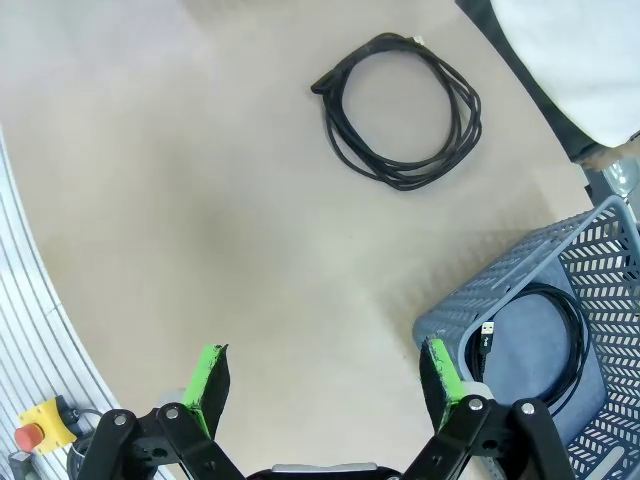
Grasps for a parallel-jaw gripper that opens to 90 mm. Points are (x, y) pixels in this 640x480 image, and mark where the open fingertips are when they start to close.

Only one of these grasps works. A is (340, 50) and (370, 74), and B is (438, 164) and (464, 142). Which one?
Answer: A

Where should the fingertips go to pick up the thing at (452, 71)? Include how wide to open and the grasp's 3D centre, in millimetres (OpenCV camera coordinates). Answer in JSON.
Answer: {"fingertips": [[436, 139], [466, 167]], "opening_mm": 44, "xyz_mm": [138, -99, 357]}

